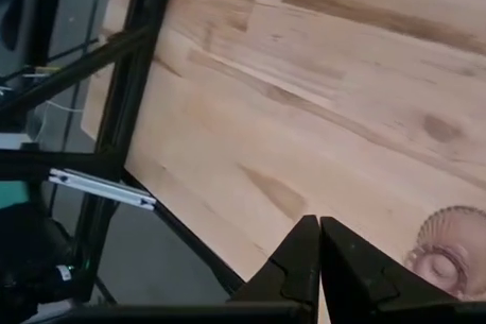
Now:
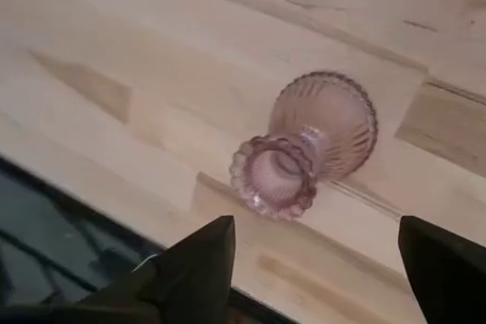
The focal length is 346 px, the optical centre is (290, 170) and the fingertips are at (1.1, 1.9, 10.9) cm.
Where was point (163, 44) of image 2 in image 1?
[339, 172]
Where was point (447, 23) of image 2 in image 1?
out of view
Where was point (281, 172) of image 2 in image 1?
[434, 273]
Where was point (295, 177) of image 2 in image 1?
[445, 279]
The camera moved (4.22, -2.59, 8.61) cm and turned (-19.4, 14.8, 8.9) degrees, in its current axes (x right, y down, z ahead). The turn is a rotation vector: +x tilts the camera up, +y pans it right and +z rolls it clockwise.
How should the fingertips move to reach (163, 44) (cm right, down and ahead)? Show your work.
Match in image 1: (339, 172)
Lens distortion: small
With the camera's turn undone = (339, 172) rotated by (19.4, -14.8, -8.9) degrees = (239, 49)
Parallax in x = 239 - 163 = 76 px
Pixels from centre = 239 - 290 = -51 px
Depth = (focal length * move right - pixels from centre * move ahead) / parallax = (346 * 4.22 - (-51) * 8.61) / 76 = (1460.12 - (-439.11)) / 76 = 1899.23 / 76 = 25.0 cm
Right of the camera = (x - centre x) * depth / focal length = (163 - 290) * 25.0 / 346 = -9.2 cm
Down from the camera = (y - centre y) * depth / focal length = (44 - 170) * 25.0 / 346 = -9.1 cm
Offset = (right, down, depth) - fingertips = (-9.2, -9.1, 25.0) - (1.1, 1.9, 10.9) = (-10.3, -11.0, 14.1) cm
Would the fingertips close on that exact spot? no
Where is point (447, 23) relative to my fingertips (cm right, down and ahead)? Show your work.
Match in image 1: out of view, so can't triangulate
Depth by eye ≈ 18.3 cm
Right of the camera ≈ 8.4 cm
Down from the camera ≈ -7.9 cm
Offset = (right, down, depth) - fingertips = (8.4, -7.9, 18.3) - (1.1, 1.9, 10.9) = (7.3, -9.8, 7.4) cm
Would the fingertips close on that exact spot? no
